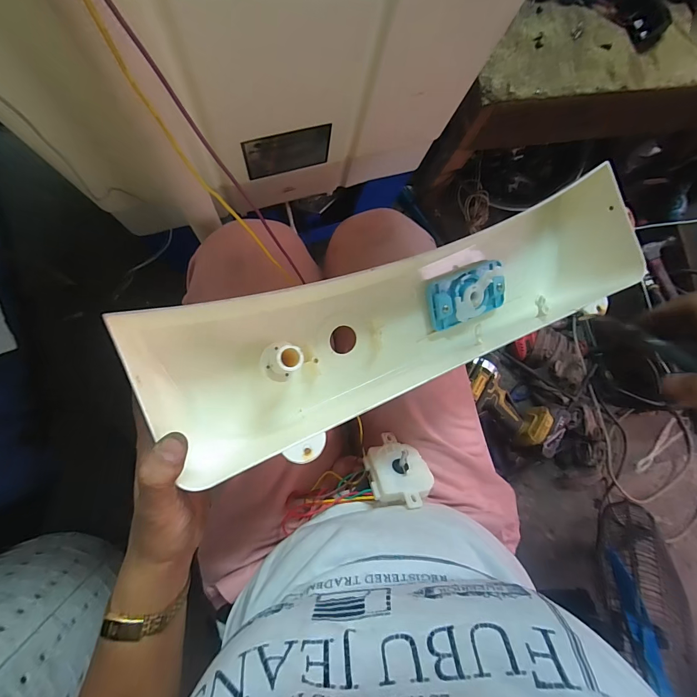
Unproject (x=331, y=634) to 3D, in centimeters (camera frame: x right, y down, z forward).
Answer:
(-0.9, 16.0, 19.7)

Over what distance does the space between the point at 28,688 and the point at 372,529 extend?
1.312 feet

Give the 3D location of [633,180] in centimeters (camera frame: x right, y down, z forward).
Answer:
(62.6, -36.8, 77.4)

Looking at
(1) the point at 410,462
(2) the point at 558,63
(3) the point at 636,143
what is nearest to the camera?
(1) the point at 410,462

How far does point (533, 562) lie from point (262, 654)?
2.409 feet

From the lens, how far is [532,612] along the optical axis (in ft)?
0.646

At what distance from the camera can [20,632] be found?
39.3 cm

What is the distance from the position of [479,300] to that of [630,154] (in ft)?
2.417

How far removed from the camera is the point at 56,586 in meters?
0.469

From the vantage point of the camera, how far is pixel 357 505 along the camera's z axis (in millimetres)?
359

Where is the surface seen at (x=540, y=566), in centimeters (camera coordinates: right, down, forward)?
(39.2, 44.5, 71.8)

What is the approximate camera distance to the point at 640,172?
2.495 ft

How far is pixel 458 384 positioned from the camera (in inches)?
15.31

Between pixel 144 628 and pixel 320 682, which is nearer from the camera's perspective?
pixel 320 682

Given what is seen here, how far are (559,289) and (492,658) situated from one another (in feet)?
1.199

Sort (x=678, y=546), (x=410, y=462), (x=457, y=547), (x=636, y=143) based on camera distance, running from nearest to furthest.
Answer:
(x=457, y=547)
(x=410, y=462)
(x=636, y=143)
(x=678, y=546)

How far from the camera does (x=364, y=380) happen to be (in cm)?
34.2

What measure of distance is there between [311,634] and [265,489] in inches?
6.68

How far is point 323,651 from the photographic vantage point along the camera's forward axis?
0.190 metres

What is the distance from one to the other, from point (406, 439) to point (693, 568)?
3.160 ft

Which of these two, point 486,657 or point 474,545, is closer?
point 486,657

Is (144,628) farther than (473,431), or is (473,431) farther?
(473,431)

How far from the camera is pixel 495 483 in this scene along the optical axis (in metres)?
0.412
